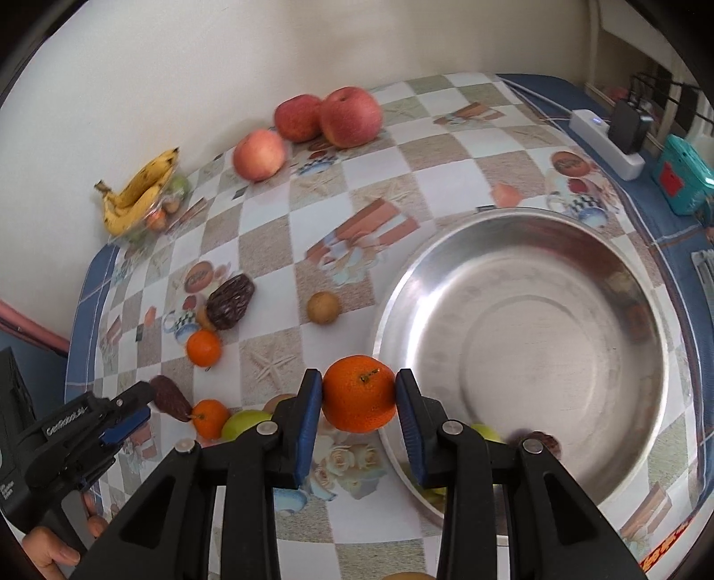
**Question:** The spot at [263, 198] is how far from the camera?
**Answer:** roughly 29.1 centimetres

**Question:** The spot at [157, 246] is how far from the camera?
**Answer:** roughly 34.6 centimetres

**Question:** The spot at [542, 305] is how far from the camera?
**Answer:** roughly 17.0 centimetres

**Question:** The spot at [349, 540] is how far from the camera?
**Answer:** roughly 14.5 centimetres

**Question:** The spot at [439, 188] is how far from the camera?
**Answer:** roughly 22.5 centimetres

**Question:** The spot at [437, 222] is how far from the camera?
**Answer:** roughly 21.6 centimetres

